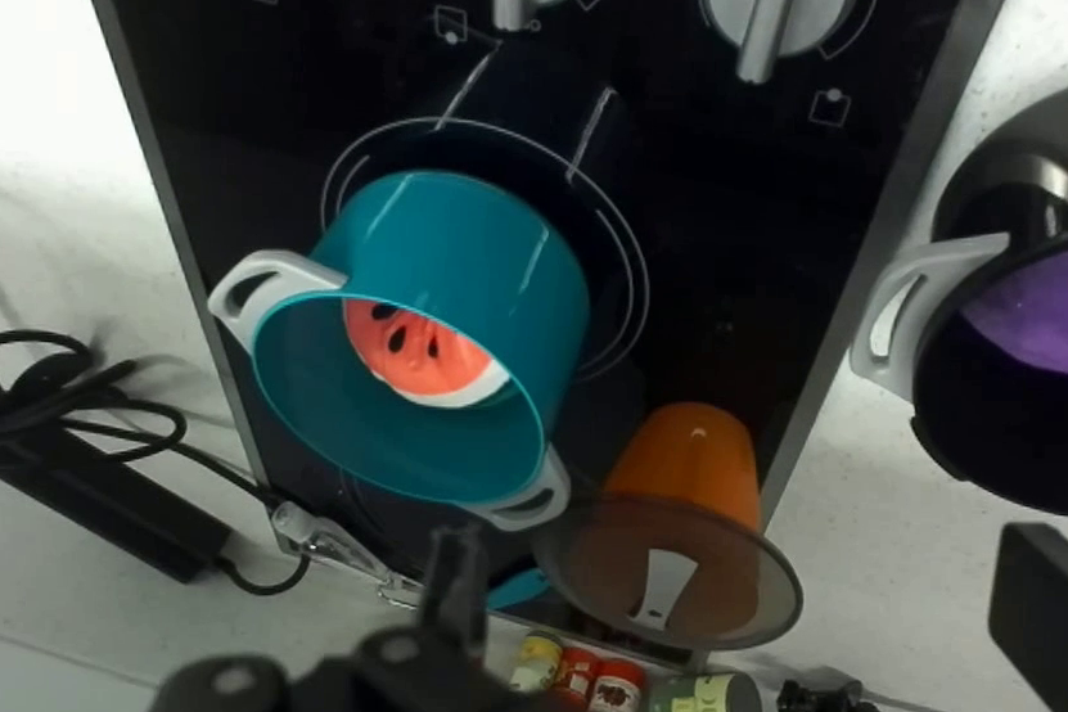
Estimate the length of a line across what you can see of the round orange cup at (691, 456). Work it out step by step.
Actual size ≈ 5.7 cm
Endpoints: (630, 440), (757, 474)
Apparent size = √((757 - 630)² + (474 - 440)²) = 131 px
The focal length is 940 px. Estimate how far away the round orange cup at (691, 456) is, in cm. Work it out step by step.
Distance from the camera = focal length × actual size / apparent size = 940 × 5.7 / 131 = 40.9 cm
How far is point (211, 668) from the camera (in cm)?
10.7
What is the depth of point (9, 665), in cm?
66.9
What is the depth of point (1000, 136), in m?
0.282
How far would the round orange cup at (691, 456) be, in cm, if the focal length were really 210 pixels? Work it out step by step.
Distance from the camera = focal length × actual size / apparent size = 210 × 5.7 / 131 = 9.1 cm
